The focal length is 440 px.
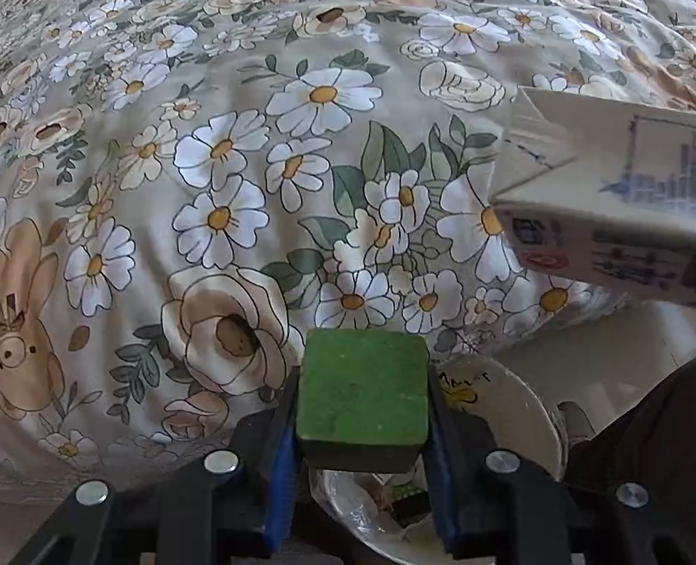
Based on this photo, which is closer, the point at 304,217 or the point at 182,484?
the point at 182,484

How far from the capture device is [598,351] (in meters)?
0.713

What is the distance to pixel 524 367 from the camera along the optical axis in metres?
0.717

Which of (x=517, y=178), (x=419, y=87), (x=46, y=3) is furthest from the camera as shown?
(x=46, y=3)

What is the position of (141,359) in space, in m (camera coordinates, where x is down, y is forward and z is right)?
(0.049, 0.254, -0.132)

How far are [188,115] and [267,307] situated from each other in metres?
0.177

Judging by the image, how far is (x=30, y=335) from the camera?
25.2 cm

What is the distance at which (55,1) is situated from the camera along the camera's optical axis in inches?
25.30

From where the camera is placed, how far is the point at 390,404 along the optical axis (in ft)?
0.311

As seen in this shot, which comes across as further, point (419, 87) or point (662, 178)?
point (419, 87)

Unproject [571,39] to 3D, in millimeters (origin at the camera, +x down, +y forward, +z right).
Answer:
(-223, 315, 203)

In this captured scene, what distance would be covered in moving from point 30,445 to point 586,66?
537 mm

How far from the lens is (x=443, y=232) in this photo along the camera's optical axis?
26.4 centimetres

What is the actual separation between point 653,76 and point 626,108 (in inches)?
14.39

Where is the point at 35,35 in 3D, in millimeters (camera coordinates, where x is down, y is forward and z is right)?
(-424, 523, -553)

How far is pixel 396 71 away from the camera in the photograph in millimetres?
308

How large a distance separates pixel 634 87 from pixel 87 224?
459 mm

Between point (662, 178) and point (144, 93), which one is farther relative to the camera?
point (144, 93)

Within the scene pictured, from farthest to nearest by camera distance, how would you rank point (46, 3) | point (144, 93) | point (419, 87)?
1. point (46, 3)
2. point (144, 93)
3. point (419, 87)

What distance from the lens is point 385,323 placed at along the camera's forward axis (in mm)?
270

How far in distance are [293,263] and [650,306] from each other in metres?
0.820

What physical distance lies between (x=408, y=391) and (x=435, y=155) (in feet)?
0.682

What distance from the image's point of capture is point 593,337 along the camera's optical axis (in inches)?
28.59
